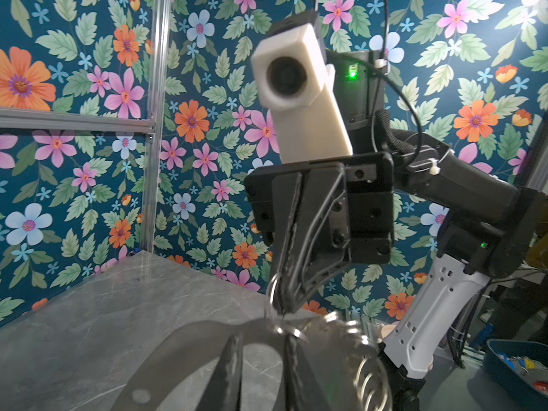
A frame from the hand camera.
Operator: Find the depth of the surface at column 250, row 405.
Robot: roughly 45.7 centimeters
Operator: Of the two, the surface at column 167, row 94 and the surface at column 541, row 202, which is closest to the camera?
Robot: the surface at column 541, row 202
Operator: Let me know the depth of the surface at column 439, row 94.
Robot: roughly 61.1 centimeters
